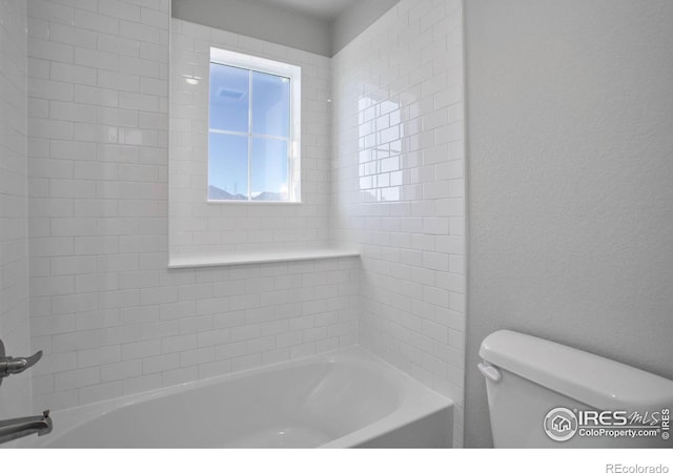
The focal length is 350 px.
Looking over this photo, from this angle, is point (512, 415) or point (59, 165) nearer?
point (512, 415)

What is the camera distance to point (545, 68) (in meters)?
1.28

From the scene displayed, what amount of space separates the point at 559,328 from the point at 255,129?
216cm

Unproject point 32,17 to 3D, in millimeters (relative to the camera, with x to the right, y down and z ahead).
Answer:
(-1337, -963, 1534)

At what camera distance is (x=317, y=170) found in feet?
8.47

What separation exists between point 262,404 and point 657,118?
207 cm

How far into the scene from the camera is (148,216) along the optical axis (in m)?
1.74

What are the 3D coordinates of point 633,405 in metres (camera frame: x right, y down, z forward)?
(0.77, 0.44, 0.91)

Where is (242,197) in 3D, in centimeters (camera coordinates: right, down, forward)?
(-66, -28, 245)

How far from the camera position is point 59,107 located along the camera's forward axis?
1.57 meters

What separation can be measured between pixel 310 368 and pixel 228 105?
5.96 feet

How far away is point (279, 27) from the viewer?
2412mm

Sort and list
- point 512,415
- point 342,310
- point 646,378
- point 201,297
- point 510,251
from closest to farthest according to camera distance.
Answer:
point 646,378 → point 512,415 → point 510,251 → point 201,297 → point 342,310

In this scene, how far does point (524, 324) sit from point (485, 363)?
0.23 meters

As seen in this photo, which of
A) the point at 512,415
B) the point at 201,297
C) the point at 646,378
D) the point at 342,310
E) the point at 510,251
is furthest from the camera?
the point at 342,310

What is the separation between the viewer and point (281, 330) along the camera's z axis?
6.78 feet

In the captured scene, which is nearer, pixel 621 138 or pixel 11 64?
pixel 621 138

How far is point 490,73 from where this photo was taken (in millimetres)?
1469

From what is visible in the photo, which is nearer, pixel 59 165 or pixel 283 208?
pixel 59 165

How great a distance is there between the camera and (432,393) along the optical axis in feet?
5.65

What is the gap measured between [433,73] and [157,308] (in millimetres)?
1807

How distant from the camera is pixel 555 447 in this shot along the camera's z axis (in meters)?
1.07

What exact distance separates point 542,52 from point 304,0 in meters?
1.69
